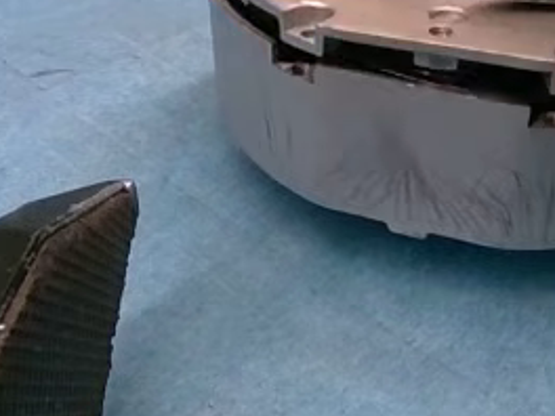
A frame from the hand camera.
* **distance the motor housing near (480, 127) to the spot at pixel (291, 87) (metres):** 0.027
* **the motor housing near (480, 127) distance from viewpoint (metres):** 0.105
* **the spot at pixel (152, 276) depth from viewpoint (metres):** 0.127
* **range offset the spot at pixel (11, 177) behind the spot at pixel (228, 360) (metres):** 0.031
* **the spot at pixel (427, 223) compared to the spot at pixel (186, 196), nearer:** spot at pixel (427, 223)
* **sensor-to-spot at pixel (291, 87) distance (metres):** 0.115
